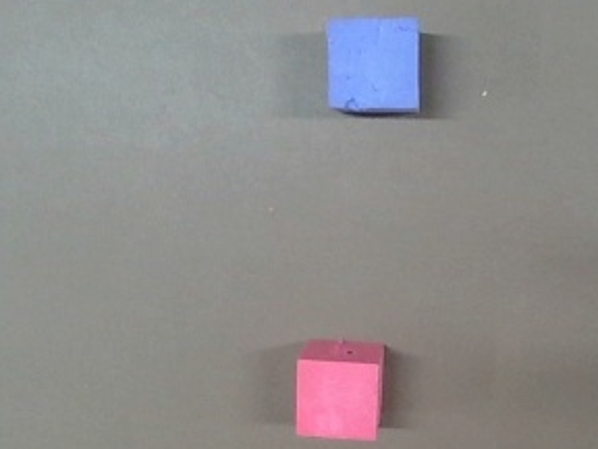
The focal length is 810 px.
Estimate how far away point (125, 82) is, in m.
0.604
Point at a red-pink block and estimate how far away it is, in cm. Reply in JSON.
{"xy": [339, 375], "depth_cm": 58.5}
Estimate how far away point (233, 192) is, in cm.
61.9
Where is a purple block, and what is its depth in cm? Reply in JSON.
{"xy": [370, 48], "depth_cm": 54.0}
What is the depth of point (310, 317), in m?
0.637
